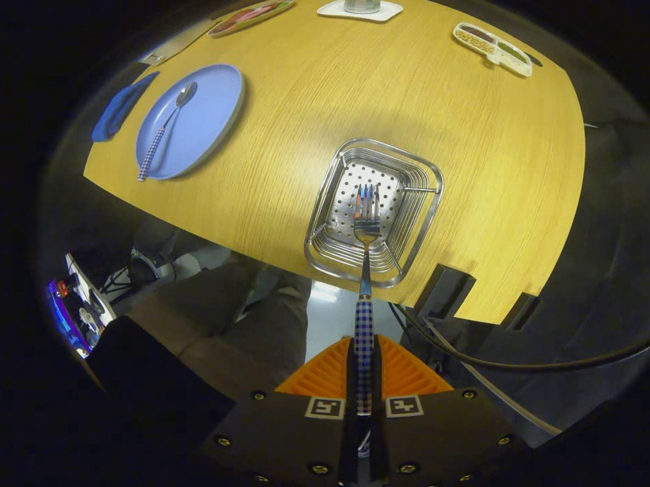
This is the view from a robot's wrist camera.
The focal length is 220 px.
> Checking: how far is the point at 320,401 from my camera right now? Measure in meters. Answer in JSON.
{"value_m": 0.063}
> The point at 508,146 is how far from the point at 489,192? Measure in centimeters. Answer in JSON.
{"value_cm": 8.3}
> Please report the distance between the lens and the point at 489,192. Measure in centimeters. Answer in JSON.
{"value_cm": 20.3}
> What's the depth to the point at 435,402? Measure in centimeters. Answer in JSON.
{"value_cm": 5.2}
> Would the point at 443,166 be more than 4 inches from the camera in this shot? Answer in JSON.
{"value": true}
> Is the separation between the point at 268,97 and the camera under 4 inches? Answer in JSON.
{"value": false}
